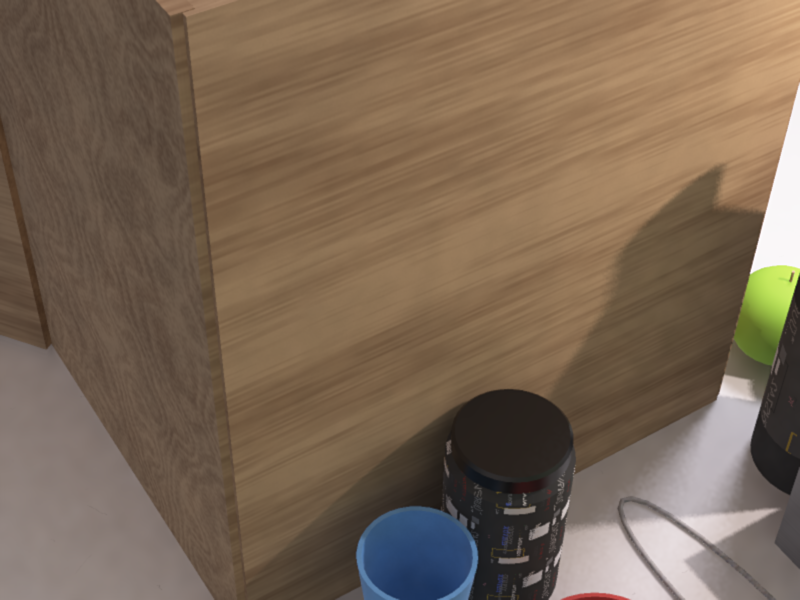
the spot at (190,116) range from camera - 0.623 m.
the jar at (511,490) range from camera - 0.833 m.
the spot at (446,52) range from camera - 0.682 m.
the spot at (325,558) range from camera - 0.902 m.
the spot at (0,341) range from camera - 1.106 m.
the spot at (750,178) range from camera - 0.906 m.
proximity winner the spot at (282,413) vs the spot at (166,508) - The spot at (282,413).
the spot at (0,341) to the jar at (511,490) dist - 0.473 m.
